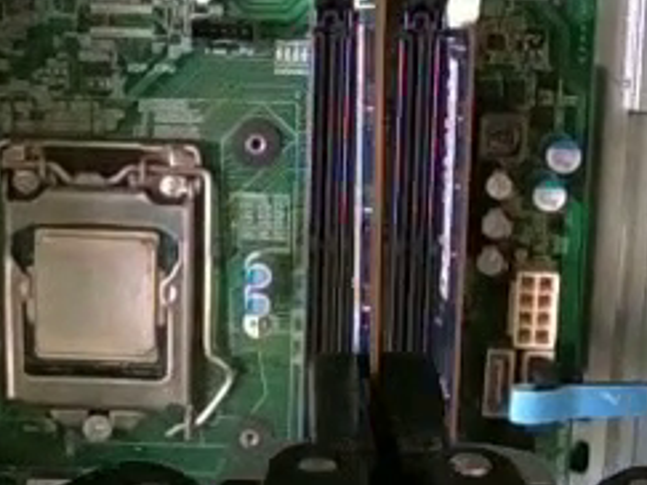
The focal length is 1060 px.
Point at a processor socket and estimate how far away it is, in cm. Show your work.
Pixel: (110, 222)
Edge pixels: (103, 142), (103, 409)
Span in pixels = 409 - 142 = 267 px
Physical span ~ 6.6 cm
Depth = focal length * physical span / span in pixels = 1060 * 6.6 / 267 = 26.2 cm
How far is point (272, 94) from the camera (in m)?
0.253
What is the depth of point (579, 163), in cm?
24.8
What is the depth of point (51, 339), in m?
0.257
